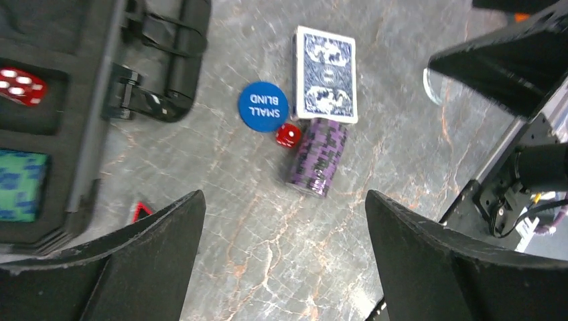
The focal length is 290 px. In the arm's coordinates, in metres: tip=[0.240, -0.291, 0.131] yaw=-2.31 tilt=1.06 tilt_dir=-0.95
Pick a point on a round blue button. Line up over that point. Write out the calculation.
Round blue button: at (263, 101)
Going straight down, the gripper lands at: (239, 199)
Gap right in the image: about 0.020 m
Gap up in the image: about 0.091 m
Image right, in the arm's axes = (cos(yaw), sin(yaw)) = (cos(-2.31), sin(-2.31)) = (-0.674, -0.739)
Image up, in the arm's axes = (-sin(yaw), cos(yaw)) = (0.739, -0.674)
Move = gap right * image right + gap up * image up = 0.020 * (-0.674, -0.739) + 0.091 * (0.739, -0.674) = (0.054, -0.076) m
Target = tip + move = (0.240, -0.291) + (0.054, -0.076) = (0.294, -0.367) m
Length of the move = sqrt(0.054^2 + (-0.076)^2) = 0.093 m
Already lined up (within 0.02 m)? 0.093 >= 0.02, so no
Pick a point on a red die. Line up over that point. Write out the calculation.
Red die: at (289, 134)
Going straight down, the gripper lands at: (239, 199)
Gap right in the image: about 0.041 m
Gap up in the image: about 0.059 m
Image right, in the arm's axes = (cos(yaw), sin(yaw)) = (cos(-2.31), sin(-2.31)) = (-0.674, -0.739)
Image up, in the arm's axes = (-sin(yaw), cos(yaw)) = (0.739, -0.674)
Move = gap right * image right + gap up * image up = 0.041 * (-0.674, -0.739) + 0.059 * (0.739, -0.674) = (0.016, -0.070) m
Target = tip + move = (0.240, -0.291) + (0.016, -0.070) = (0.256, -0.361) m
Length of the move = sqrt(0.016^2 + (-0.070)^2) = 0.072 m
Already lined up (within 0.02 m)? 0.072 >= 0.02, so no
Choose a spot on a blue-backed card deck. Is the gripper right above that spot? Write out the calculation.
Blue-backed card deck: at (324, 49)
Going straight down, the gripper lands at: (239, 199)
Gap right in the image: about 0.078 m
Gap up in the image: about 0.146 m
Image right, in the arm's axes = (cos(yaw), sin(yaw)) = (cos(-2.31), sin(-2.31)) = (-0.674, -0.739)
Image up, in the arm's axes = (-sin(yaw), cos(yaw)) = (0.739, -0.674)
Move = gap right * image right + gap up * image up = 0.078 * (-0.674, -0.739) + 0.146 * (0.739, -0.674) = (0.055, -0.156) m
Target = tip + move = (0.240, -0.291) + (0.055, -0.156) = (0.295, -0.447) m
Length of the move = sqrt(0.055^2 + (-0.156)^2) = 0.165 m
Lined up (within 0.02 m)? 0.165 >= 0.02, so no
